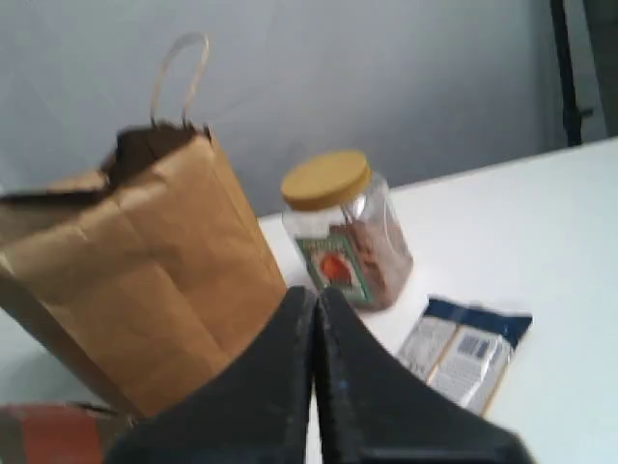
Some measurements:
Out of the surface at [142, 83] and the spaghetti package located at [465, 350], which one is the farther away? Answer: The surface at [142, 83]
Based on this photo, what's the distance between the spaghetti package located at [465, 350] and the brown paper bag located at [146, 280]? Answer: Approximately 0.26m
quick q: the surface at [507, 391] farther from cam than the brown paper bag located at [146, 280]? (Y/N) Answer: Y
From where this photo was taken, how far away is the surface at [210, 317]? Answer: Approximately 0.37m
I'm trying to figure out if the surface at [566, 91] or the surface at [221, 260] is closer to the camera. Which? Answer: The surface at [221, 260]
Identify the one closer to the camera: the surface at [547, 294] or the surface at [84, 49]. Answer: The surface at [547, 294]
